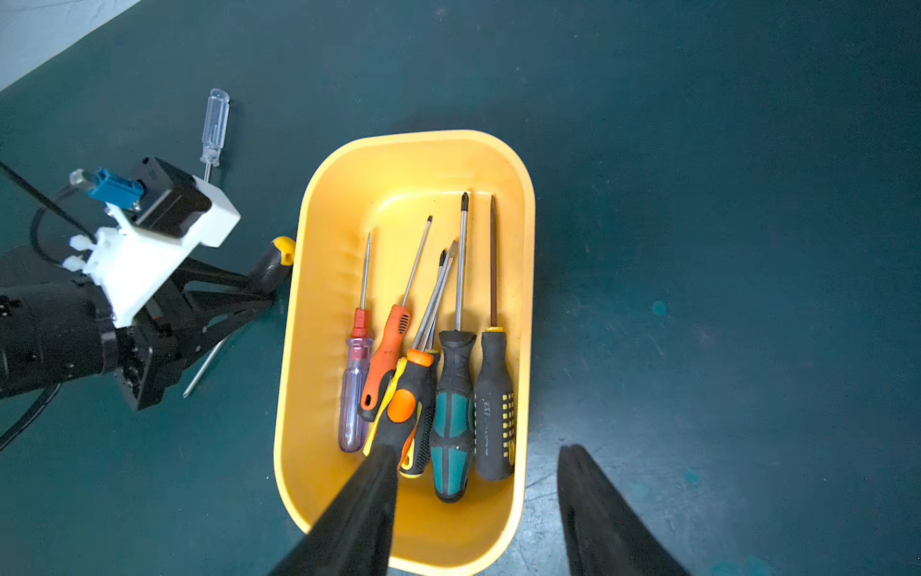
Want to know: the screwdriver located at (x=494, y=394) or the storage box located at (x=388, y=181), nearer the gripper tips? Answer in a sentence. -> Between the screwdriver located at (x=494, y=394) and the storage box, my fingertips are closest to the screwdriver.
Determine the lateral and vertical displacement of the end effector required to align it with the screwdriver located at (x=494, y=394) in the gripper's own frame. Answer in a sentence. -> The sideways and vertical offset from the gripper's axis to the screwdriver located at (x=494, y=394) is 1.7 cm right and 7.9 cm down.
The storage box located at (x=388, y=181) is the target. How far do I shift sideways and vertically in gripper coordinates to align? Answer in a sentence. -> The sideways and vertical offset from the gripper's axis to the storage box located at (x=388, y=181) is 6.9 cm left and 3.9 cm up.
